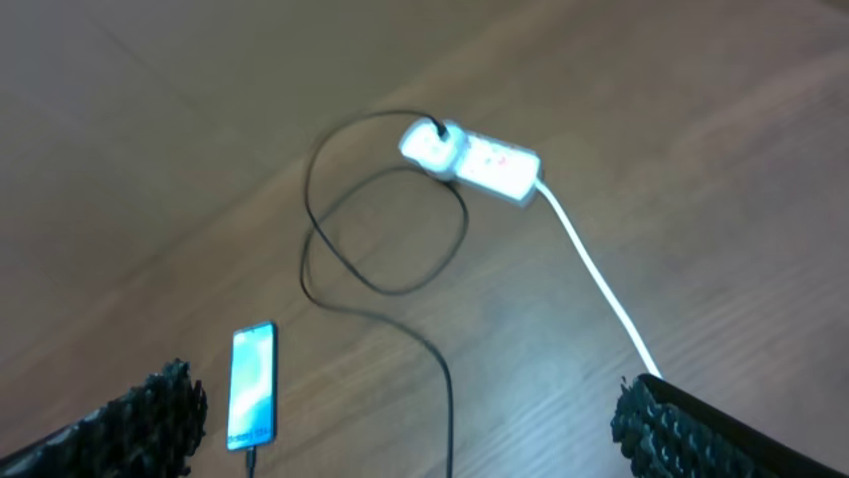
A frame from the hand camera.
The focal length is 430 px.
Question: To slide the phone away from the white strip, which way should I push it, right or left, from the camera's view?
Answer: Left.

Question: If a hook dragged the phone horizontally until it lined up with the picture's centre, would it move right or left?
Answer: Right.

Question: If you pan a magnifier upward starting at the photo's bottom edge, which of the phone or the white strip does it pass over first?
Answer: The phone.

